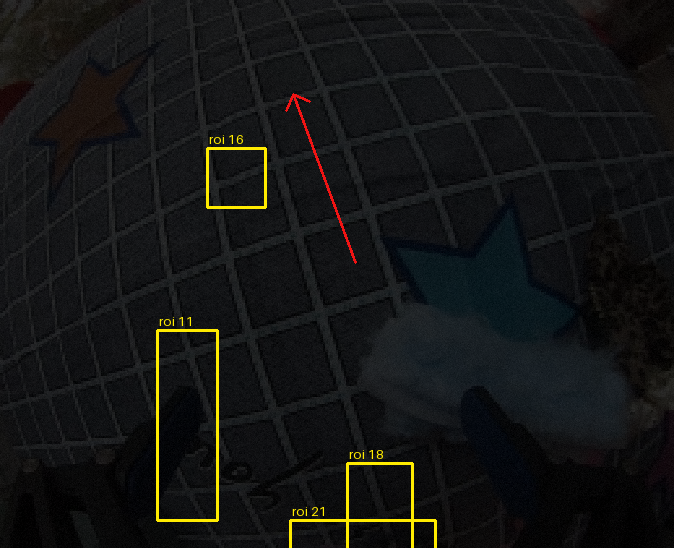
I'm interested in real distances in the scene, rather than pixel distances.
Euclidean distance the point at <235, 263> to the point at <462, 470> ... 7.0 inches
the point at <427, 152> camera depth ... 6.5 inches
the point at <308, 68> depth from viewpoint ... 6.8 inches
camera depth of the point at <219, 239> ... 6.3 inches
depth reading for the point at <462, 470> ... 5.8 inches
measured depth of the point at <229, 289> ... 6.2 inches
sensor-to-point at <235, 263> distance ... 6.3 inches
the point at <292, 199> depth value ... 6.4 inches
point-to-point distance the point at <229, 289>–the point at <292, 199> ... 2.3 inches
